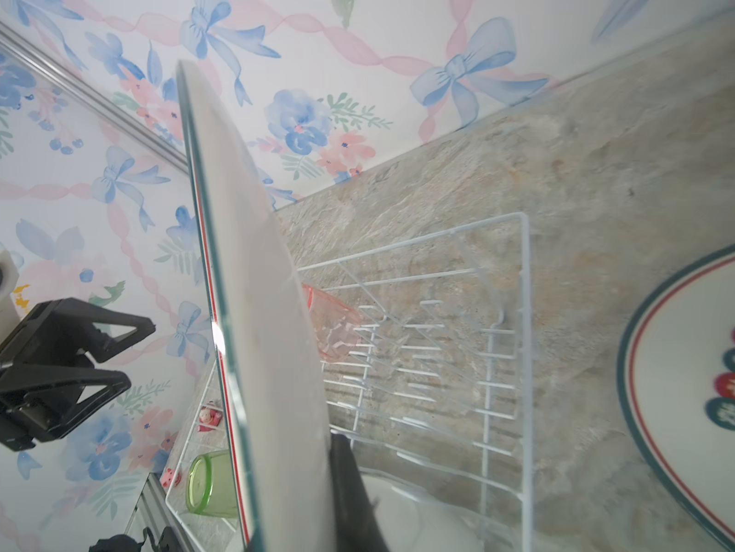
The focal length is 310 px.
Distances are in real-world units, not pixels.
1. What is the Euclidean distance between the spot at pixel <502, 412> and the spot at pixel <568, 324>? Tell me briefly.
Best guess: 96mm.
2. What is the Euclidean distance between the spot at pixel <19, 180> and the spot at pixel <116, 323>? Tell me briefly.
Best guess: 645mm.
3. What is the Euclidean distance between the spot at pixel <17, 243> and the spot at pixel <623, 15>? Tell me briefly.
Best guess: 1032mm.
4. The spot at pixel <241, 61> — depth? Tell me briefly.
It's roughly 514mm from the lens.
5. Camera distance of the spot at pixel <19, 180>? Tell me briefly.
Roughly 542mm.
6. Which is closer to where the photo was taken from, the spot at pixel <623, 15> or the spot at pixel <116, 323>? Tell me briefly.
That would be the spot at pixel <116, 323>.
